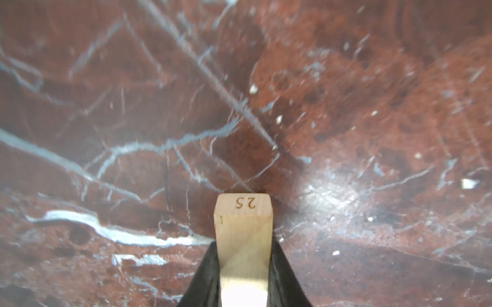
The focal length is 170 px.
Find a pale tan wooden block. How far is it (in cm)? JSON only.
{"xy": [243, 213], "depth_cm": 7.2}
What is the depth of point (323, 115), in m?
0.070
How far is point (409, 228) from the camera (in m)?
0.086
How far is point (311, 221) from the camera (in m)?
0.089
